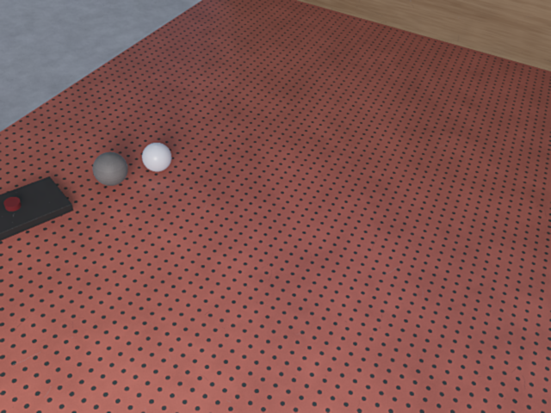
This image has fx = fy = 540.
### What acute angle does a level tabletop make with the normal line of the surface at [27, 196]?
90°

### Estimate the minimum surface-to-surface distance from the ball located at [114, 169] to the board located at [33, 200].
39 millimeters

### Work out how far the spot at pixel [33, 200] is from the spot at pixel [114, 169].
94 millimeters

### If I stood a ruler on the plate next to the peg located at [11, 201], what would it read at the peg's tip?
7 millimeters

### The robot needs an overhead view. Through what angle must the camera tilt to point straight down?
47°

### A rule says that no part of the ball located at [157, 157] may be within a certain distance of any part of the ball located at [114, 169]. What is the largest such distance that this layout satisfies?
21 millimeters

